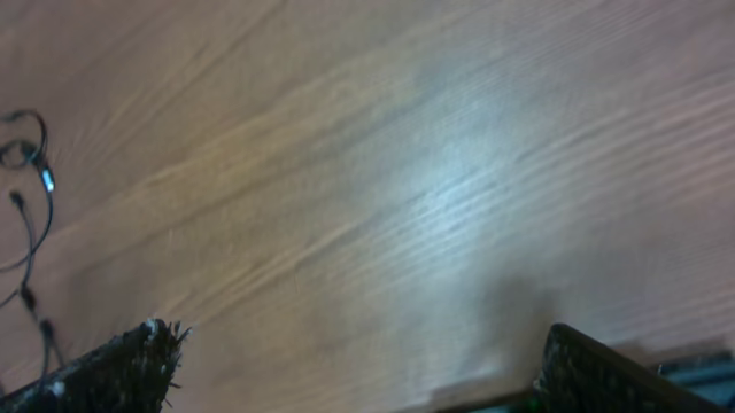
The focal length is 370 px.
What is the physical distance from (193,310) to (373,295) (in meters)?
0.242

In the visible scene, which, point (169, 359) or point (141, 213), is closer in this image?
point (169, 359)

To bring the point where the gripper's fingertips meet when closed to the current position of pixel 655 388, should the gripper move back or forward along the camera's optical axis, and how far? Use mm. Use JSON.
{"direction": "back", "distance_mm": 32}

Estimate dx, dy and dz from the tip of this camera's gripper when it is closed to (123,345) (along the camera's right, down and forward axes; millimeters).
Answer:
(-49, -6, -20)

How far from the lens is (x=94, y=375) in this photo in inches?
2.60

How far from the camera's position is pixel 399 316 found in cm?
37.4

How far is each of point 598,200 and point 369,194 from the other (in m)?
0.209

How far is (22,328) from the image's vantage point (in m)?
0.582

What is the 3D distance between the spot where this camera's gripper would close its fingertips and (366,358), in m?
0.315

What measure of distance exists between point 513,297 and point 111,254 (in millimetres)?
523

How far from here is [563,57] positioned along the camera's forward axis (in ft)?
1.082

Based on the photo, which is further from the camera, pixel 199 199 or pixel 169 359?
pixel 199 199

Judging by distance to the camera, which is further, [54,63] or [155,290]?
[54,63]

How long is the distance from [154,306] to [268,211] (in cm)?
21.6

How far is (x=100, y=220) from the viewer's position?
52.9 cm

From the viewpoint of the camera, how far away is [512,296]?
0.338m

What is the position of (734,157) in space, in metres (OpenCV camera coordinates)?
(0.286, -0.037, 0.286)

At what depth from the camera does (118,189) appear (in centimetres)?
51.9

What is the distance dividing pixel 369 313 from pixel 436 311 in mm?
70

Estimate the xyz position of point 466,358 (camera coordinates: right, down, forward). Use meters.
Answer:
(0.097, 0.145, 0.350)

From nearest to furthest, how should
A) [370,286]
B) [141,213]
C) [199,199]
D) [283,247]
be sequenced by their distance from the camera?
1. [370,286]
2. [283,247]
3. [199,199]
4. [141,213]

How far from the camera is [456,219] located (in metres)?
0.357

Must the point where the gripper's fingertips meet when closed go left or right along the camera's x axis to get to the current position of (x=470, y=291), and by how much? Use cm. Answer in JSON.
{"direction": "right", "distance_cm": 10.0}

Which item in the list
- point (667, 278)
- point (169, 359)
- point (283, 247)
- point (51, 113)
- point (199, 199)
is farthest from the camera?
point (51, 113)

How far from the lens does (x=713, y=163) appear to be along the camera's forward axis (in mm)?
290

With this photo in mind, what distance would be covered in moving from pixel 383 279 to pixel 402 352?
2.95 inches

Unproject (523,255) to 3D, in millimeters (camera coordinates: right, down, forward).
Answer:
(144, 46, 336)
